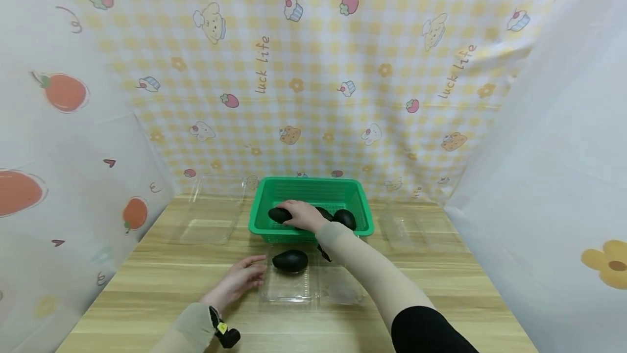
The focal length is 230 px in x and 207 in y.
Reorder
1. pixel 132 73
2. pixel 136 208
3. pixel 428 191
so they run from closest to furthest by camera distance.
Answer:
pixel 132 73
pixel 136 208
pixel 428 191

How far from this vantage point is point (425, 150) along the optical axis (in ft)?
2.33

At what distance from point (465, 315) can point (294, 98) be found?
29.23 inches

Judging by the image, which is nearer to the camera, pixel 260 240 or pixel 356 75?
pixel 356 75

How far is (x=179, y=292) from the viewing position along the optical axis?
0.53 metres

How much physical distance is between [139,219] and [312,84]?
657 millimetres

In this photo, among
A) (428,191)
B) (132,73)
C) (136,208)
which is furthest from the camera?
(428,191)

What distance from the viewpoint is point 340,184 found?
80.6 centimetres

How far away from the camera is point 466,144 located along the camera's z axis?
2.237 feet

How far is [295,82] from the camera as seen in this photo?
1.907ft

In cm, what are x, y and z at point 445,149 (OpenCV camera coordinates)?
(39.3, -9.2, 70.2)

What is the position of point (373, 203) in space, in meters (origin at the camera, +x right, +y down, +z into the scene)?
(0.218, 0.115, 0.882)

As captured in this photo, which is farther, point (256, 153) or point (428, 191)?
point (428, 191)

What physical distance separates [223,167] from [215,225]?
211 mm

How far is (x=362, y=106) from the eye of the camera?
2.040 feet

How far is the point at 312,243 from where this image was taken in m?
0.61

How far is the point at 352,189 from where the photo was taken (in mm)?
791

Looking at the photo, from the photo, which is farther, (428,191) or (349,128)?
(428,191)

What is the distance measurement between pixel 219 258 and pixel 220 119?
1.402 feet

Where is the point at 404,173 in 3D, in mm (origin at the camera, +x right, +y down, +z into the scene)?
(302, -9, 793)

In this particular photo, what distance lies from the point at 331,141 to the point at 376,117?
0.489ft

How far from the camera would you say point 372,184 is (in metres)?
0.84

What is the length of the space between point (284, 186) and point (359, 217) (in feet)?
0.95
